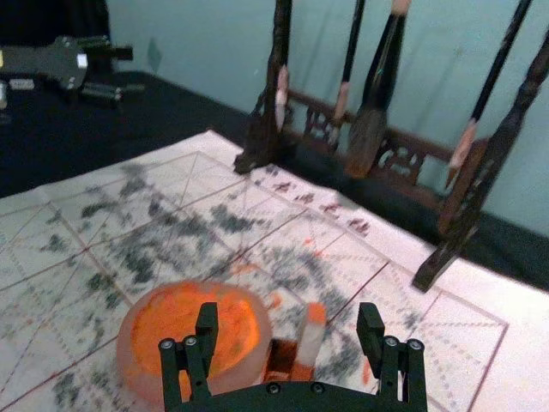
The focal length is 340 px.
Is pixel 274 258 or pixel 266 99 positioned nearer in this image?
pixel 274 258

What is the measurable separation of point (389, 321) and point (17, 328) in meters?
0.273

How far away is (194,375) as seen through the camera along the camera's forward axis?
12.2 centimetres

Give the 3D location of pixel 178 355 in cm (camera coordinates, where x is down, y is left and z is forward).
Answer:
(6.0, 3.8, 13.5)

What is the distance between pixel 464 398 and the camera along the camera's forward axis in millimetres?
214

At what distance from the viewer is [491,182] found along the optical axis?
0.260 metres

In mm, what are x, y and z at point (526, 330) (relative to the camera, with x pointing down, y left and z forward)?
(95, -193, 255)

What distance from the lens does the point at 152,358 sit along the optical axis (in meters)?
0.214

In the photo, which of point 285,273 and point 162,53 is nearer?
point 285,273

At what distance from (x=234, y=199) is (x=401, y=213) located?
0.188 meters

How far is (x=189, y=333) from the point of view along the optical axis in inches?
9.09

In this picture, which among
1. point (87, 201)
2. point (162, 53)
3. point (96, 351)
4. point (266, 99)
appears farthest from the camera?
point (162, 53)

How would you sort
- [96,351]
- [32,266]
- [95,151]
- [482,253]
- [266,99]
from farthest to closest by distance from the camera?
[95,151] → [266,99] → [482,253] → [32,266] → [96,351]

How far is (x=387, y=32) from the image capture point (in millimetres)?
260

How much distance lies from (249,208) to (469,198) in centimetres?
21.2

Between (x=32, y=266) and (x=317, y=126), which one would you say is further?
(x=317, y=126)

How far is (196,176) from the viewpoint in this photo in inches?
16.64

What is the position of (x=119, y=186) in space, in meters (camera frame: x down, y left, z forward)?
(-0.023, 0.179, 0.395)

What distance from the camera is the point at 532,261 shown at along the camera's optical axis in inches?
12.55

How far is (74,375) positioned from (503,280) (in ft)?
1.128

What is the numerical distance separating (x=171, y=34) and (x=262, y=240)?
1.846ft

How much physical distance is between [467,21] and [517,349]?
0.310 m

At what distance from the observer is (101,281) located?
0.918ft
